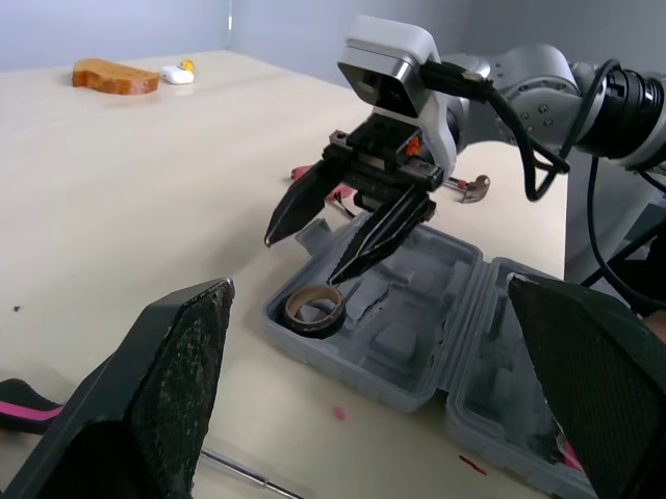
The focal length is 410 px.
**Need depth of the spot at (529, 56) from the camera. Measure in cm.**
roughly 26.5 centimeters

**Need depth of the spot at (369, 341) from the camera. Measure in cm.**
roughly 26.3 centimeters

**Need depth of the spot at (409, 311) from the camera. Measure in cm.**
roughly 29.2 centimeters

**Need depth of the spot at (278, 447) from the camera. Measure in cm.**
roughly 20.2 centimeters

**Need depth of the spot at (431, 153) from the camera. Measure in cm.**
roughly 24.0 centimeters

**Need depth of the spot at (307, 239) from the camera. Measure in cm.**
roughly 31.0 centimeters

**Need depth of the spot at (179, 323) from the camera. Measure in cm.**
roughly 7.0 centimeters

